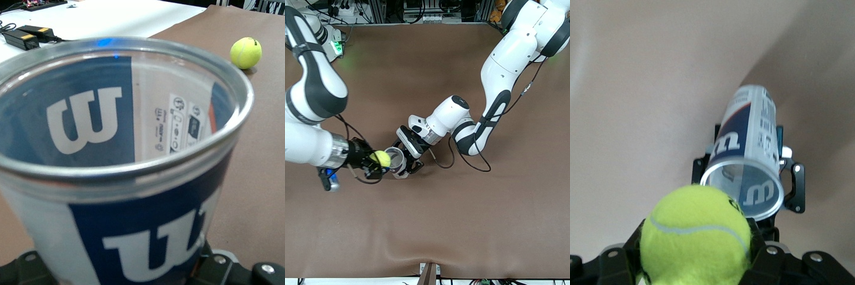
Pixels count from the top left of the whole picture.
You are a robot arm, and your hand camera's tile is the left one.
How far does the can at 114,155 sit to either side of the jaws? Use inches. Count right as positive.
-0.4
